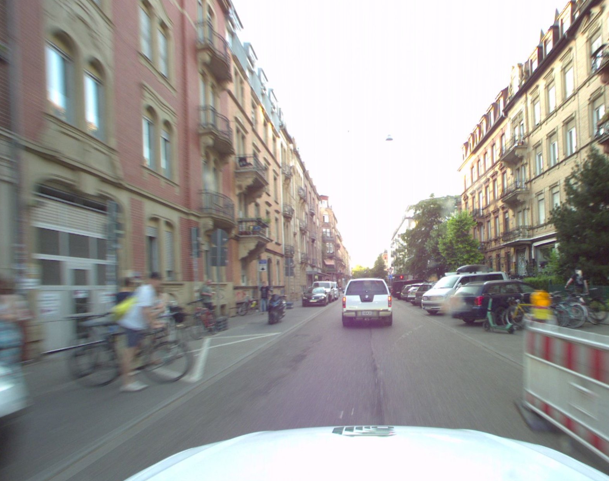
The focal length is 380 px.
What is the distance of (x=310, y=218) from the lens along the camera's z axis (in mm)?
51987

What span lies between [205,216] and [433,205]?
35.6 m

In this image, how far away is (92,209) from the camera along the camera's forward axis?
35.8 feet

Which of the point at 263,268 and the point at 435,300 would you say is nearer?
the point at 435,300

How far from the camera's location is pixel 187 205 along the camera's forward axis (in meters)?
15.8

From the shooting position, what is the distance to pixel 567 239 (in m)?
15.6

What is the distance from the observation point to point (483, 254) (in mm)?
37816

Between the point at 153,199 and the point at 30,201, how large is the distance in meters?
4.87

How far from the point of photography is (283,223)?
34.2 meters

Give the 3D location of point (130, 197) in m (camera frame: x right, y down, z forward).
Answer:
(-5.04, -1.19, 12.23)

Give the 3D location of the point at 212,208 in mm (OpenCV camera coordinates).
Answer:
(-3932, -1293, 17696)

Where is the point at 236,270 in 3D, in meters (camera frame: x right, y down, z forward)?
(-3.48, 1.66, 20.59)

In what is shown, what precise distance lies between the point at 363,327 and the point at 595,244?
10081mm

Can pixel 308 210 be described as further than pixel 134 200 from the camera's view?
Yes

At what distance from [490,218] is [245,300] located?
27.5 m

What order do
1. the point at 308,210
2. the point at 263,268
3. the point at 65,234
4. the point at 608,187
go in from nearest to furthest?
the point at 65,234
the point at 608,187
the point at 263,268
the point at 308,210

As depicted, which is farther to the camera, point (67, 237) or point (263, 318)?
point (263, 318)

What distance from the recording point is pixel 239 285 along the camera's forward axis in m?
20.8

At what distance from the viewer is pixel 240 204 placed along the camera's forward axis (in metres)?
22.6

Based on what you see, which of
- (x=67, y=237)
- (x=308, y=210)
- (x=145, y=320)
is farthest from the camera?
(x=308, y=210)

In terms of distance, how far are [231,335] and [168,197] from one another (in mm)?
5782

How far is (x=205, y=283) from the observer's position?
16.3 m

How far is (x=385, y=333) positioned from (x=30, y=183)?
30.7 ft
